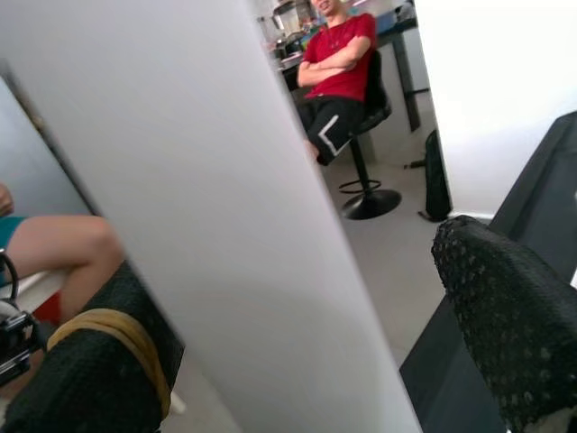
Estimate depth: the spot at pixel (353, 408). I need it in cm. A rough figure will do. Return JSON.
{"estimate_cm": 8}

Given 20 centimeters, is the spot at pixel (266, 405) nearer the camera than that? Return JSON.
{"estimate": true}

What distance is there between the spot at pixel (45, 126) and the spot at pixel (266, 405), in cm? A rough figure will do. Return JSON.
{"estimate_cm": 7}

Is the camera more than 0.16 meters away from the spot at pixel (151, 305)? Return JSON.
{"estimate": false}

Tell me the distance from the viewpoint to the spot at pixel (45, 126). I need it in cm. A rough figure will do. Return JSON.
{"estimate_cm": 7}

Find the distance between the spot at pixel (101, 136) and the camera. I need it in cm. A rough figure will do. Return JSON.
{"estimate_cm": 7}

